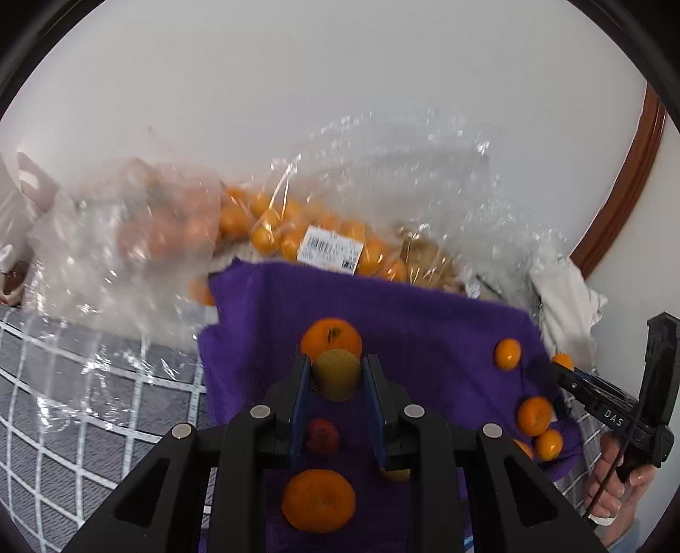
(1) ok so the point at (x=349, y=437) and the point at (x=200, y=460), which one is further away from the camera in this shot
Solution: The point at (x=349, y=437)
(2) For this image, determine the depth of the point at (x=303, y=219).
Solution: 251 mm
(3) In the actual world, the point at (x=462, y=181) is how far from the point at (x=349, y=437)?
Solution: 321 mm
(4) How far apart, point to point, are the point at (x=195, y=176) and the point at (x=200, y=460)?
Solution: 256 mm
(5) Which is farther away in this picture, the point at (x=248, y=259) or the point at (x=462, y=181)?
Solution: The point at (x=462, y=181)
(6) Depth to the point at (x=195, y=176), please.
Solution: 220 mm
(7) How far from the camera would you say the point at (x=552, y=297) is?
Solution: 308 mm
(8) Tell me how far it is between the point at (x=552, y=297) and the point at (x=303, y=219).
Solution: 386 mm
